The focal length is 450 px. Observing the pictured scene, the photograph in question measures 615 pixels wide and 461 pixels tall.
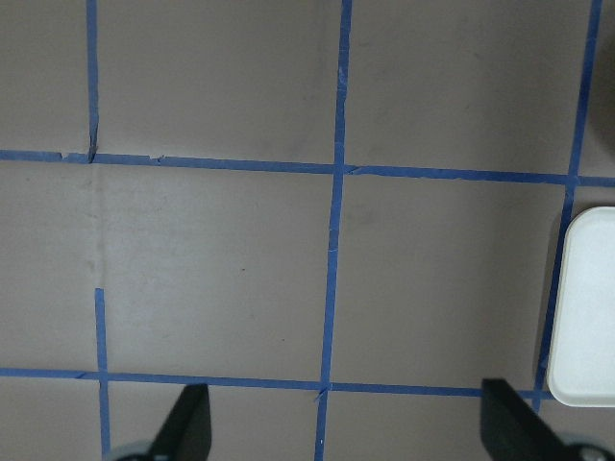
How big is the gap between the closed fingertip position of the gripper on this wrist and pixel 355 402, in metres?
0.37

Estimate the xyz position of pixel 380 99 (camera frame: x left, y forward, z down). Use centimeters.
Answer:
(-7.0, 44.2, -13.0)

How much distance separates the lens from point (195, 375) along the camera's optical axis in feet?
1.63

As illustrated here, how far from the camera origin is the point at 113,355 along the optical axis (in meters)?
0.49

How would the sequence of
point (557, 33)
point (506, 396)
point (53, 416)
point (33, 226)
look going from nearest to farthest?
point (506, 396), point (557, 33), point (33, 226), point (53, 416)

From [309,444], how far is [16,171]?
0.43 metres

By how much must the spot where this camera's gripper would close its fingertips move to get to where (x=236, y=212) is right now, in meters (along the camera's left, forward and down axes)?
(0.087, 0.303, -0.076)

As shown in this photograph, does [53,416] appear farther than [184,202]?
Yes

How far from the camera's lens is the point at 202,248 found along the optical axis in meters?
0.47

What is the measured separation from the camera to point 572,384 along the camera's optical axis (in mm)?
498

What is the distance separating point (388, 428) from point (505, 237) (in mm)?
251

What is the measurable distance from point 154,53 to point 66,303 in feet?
0.91

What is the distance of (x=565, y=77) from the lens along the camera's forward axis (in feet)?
1.44

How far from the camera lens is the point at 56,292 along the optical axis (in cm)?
47.9

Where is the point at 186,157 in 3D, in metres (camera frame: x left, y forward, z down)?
(0.124, 0.453, -0.075)

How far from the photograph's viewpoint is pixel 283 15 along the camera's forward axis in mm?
428

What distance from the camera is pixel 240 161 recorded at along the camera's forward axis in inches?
17.86

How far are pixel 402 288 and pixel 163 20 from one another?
0.36 meters

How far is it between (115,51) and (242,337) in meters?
0.32

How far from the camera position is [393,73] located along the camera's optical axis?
17.23 inches

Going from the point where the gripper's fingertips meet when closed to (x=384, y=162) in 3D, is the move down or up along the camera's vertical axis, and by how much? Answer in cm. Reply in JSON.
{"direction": "up", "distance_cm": 12.7}

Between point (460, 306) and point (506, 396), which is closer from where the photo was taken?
point (506, 396)

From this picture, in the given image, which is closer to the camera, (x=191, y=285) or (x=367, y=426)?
(x=191, y=285)

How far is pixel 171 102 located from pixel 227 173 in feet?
0.29

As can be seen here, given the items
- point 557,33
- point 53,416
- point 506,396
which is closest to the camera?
point 506,396

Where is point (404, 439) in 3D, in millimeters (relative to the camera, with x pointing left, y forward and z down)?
(-108, 512, 240)

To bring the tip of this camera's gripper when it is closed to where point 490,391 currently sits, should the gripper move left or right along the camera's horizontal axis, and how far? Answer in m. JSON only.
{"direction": "right", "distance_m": 0.044}
